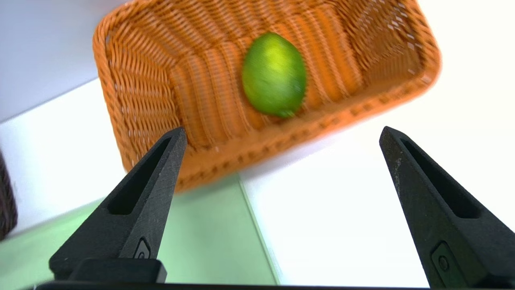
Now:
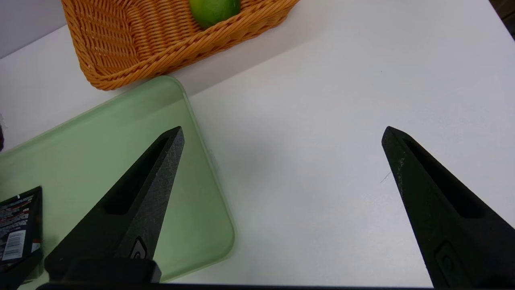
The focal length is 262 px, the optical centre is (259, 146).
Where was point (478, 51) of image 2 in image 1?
out of view
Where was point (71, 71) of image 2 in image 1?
[99, 138]
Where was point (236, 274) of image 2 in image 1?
out of view
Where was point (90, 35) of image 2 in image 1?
[132, 116]
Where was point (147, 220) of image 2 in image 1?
on the gripper
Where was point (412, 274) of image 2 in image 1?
out of view
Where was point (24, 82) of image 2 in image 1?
[42, 146]
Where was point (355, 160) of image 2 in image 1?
hidden
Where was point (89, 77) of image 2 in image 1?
hidden
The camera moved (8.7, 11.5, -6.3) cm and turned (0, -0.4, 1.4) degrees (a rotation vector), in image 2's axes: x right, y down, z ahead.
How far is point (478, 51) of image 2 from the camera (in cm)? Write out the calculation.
In image 1: out of view, so can't triangulate
Depth ≈ 31.8 cm
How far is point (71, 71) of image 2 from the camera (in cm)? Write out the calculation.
In image 1: (99, 138)
Lens distortion: small
Without the rotation = (99, 138) rotated by (0, 0.4, -1.4) degrees = (101, 142)
Disparity in y = 142 − 71 = 71 px
Pixels from centre = 142 − 146 = -4 px
Depth = (focal length × move down − pixels from centre × move ahead) ÷ disparity = (262 × 11.5 − (-4) × (-6.3)) ÷ 71 = (3013 − 25.2) ÷ 71 = 2987.8 ÷ 71 = 42.1 cm
